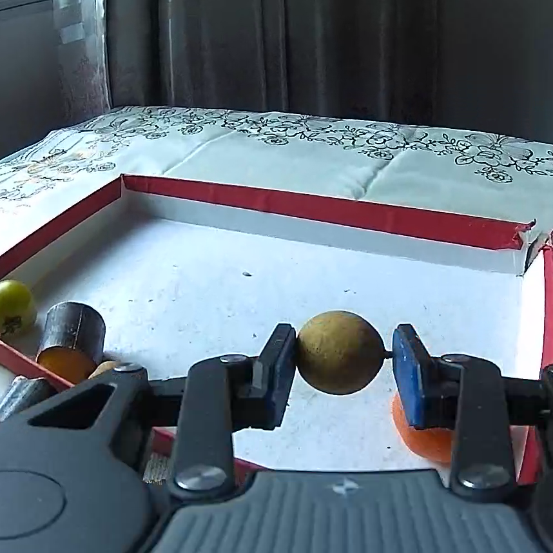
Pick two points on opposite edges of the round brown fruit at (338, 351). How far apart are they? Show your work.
Physical span ~ 2.3 cm
Opposite edges: (308, 382), (368, 322)
Apparent span = sqrt((368 - 308)**2 + (382 - 322)**2) = 85 px
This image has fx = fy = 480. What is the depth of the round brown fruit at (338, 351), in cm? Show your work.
Distance from the camera = focal length * physical span / apparent span = 480 * 2.3 / 85 = 13.0 cm
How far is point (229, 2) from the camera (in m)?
0.802
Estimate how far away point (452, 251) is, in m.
0.302
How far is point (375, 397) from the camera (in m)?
0.216
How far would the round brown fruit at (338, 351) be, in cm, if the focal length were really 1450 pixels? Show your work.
Distance from the camera = focal length * physical span / apparent span = 1450 * 2.3 / 85 = 39.2 cm
